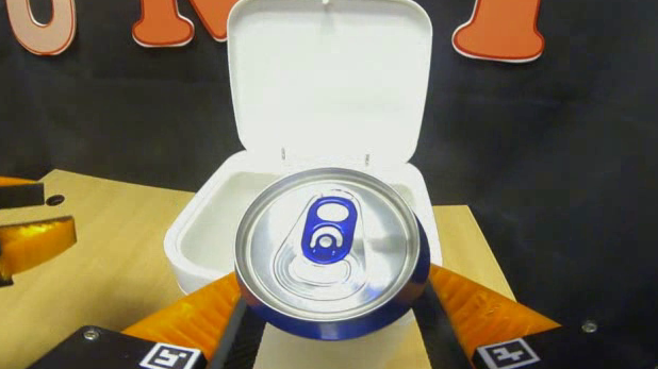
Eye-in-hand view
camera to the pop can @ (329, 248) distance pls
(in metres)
0.108 metres
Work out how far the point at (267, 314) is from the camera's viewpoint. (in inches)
4.1 inches
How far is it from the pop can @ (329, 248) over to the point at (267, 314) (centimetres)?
3.3 centimetres
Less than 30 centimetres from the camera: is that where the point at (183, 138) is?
no
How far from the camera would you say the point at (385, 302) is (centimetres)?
10.1 centimetres
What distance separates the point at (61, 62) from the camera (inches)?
18.2 inches
